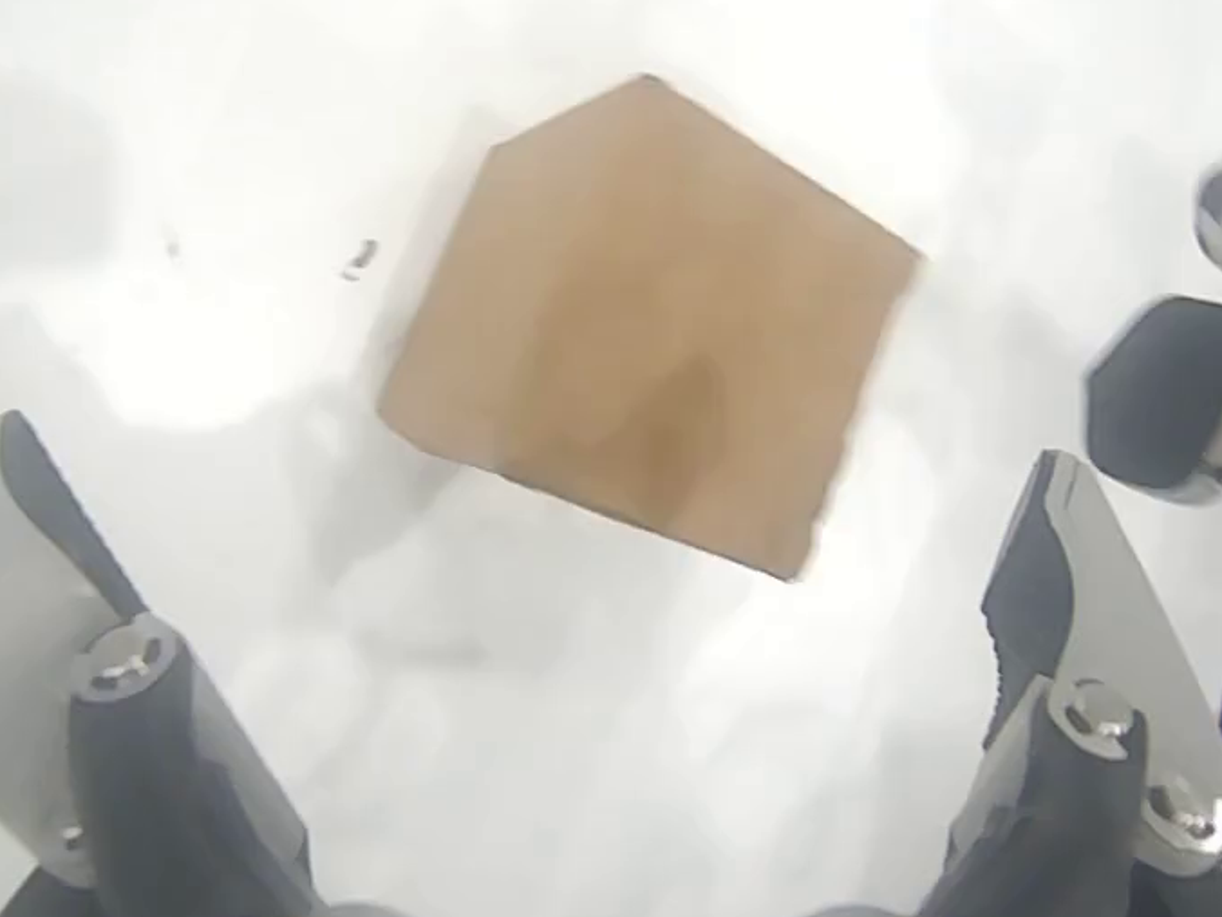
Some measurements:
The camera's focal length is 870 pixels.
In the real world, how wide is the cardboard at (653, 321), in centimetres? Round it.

11 centimetres.

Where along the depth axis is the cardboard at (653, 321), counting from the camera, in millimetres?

169 millimetres.

